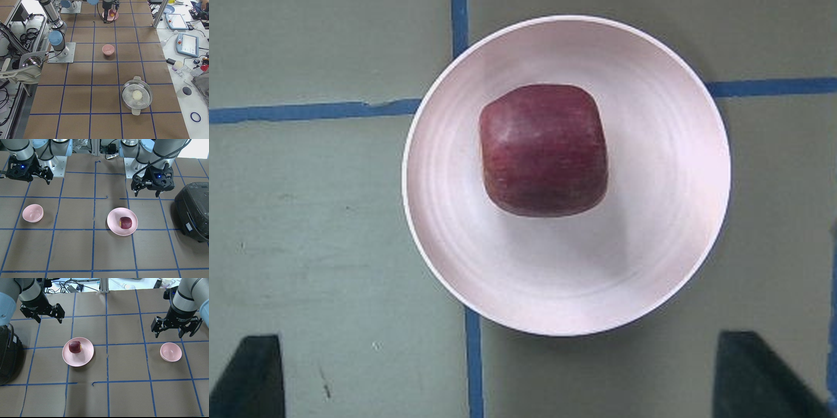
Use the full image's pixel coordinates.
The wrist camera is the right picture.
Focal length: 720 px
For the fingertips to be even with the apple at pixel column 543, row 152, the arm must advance 223 millimeters.
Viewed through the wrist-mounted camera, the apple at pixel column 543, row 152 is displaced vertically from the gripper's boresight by 7 millimeters up.
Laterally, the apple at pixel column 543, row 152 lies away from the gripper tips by 34 millimeters right.
